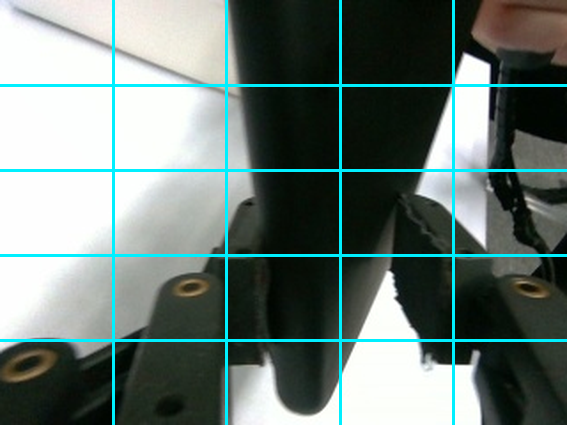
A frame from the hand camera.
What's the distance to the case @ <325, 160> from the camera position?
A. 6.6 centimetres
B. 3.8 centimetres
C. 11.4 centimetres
A
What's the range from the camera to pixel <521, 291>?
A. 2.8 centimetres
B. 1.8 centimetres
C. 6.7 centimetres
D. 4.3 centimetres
C
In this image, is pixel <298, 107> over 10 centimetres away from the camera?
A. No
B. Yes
A
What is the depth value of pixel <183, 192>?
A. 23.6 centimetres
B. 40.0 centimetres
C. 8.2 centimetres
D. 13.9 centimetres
A
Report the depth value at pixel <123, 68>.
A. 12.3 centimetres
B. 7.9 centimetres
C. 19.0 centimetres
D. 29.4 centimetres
D
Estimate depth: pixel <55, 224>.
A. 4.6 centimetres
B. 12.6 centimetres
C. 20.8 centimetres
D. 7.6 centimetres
C
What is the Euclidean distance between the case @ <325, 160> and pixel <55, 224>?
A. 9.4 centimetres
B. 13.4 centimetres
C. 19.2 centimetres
C
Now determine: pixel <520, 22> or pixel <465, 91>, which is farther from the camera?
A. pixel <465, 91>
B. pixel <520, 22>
A
